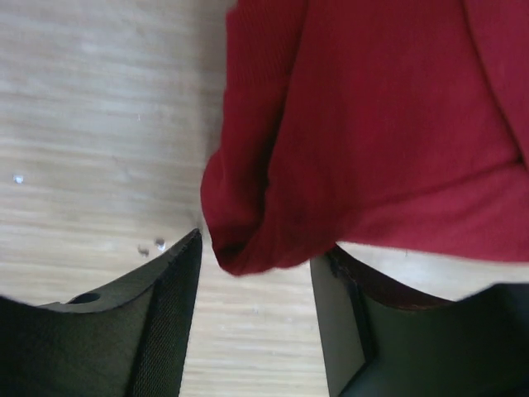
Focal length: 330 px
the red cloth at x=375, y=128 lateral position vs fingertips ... right 4 centimetres
